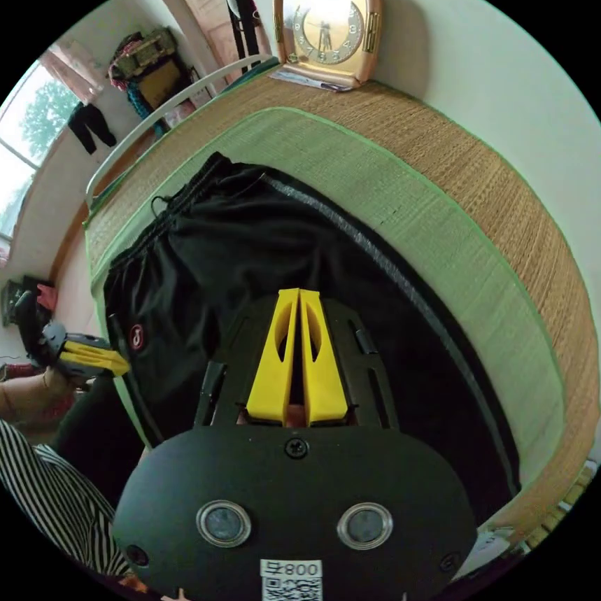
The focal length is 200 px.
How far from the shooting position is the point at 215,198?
0.887 ft

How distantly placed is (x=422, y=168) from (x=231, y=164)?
0.32m

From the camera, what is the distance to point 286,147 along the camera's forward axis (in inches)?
11.34

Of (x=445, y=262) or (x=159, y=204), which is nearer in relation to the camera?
(x=445, y=262)

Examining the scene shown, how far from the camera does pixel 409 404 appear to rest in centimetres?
17.5

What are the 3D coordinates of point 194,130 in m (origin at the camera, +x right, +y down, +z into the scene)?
(-0.274, -0.443, 0.357)

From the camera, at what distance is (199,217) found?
0.864 ft

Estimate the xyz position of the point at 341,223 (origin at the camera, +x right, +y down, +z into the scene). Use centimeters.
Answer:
(5.1, -9.6, 23.3)

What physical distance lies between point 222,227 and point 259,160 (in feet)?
0.50

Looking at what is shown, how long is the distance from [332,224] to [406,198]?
0.388ft

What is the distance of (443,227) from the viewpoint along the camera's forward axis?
0.22 metres

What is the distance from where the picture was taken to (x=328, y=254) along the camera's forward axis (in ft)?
0.74

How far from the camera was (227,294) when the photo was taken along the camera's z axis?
0.738 feet

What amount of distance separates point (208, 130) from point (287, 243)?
415 millimetres

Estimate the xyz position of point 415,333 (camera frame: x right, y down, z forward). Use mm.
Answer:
(125, 36, 193)

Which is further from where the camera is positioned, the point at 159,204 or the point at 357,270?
the point at 159,204

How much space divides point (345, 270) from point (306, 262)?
4.7 centimetres

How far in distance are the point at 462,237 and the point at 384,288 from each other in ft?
0.47

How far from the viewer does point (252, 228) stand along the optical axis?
0.808 ft

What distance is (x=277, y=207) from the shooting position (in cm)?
24.9
